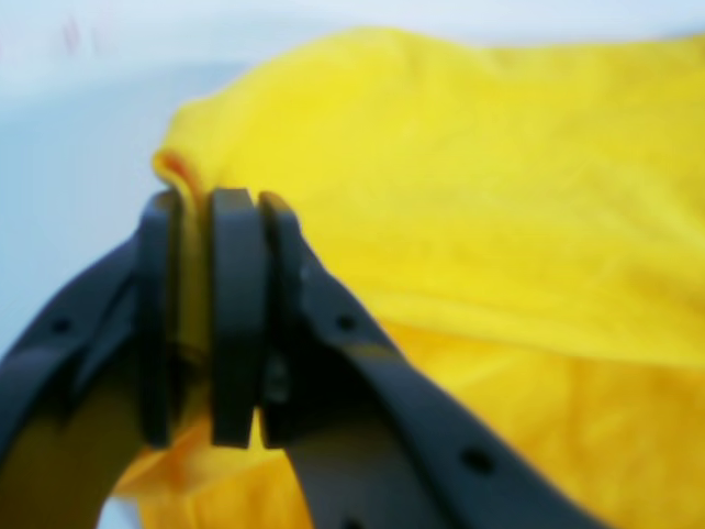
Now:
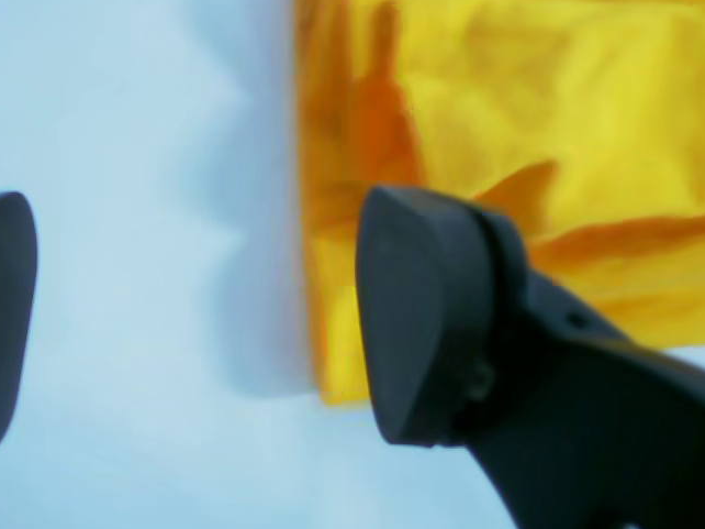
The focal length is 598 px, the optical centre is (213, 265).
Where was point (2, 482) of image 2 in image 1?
out of view
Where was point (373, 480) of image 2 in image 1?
out of view
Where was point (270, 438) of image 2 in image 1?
out of view
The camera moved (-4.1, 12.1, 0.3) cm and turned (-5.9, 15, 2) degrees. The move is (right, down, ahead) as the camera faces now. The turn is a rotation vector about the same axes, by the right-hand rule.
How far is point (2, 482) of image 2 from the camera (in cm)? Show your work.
In image 1: out of view, so can't triangulate
Depth ≈ 22.3 cm
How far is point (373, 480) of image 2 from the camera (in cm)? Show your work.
In image 1: out of view, so can't triangulate
Depth ≈ 22.0 cm
